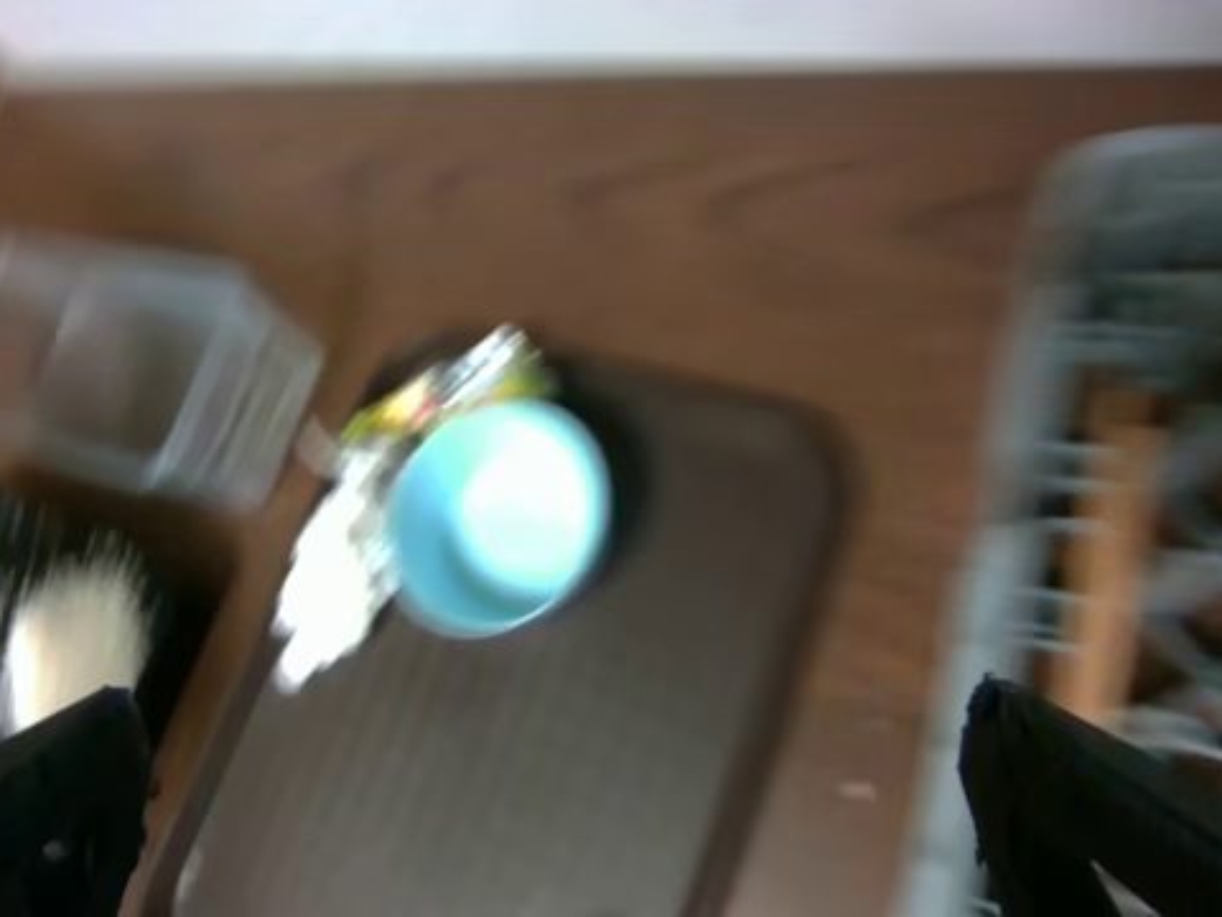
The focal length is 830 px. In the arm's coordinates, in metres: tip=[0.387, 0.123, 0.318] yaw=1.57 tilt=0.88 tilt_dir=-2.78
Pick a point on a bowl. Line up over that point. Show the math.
Bowl: pixel (502, 500)
Spot straight below the gripper: (815, 776)
Error right in the picture ≈ -0.154 m
Error up in the picture ≈ 0.146 m
Picture right, in the arm's axes = (cos(yaw), sin(yaw)) = (cos(1.57), sin(1.57)) = (0.001, 1.000)
Picture up, in the arm's axes = (-sin(yaw), cos(yaw)) = (-1.000, 0.001)
Move = error right * picture right + error up * picture up = -0.154 * (0.001, 1.000) + 0.146 * (-1.000, 0.001) = (-0.146, -0.154) m
Goal = tip + move = (0.387, 0.123) + (-0.146, -0.154) = (0.241, -0.031) m
Length of the move = sqrt((-0.146)^2 + (-0.154)^2) = 0.212 m
Lined up already (within 0.02 m)? 0.212 >= 0.02, so no
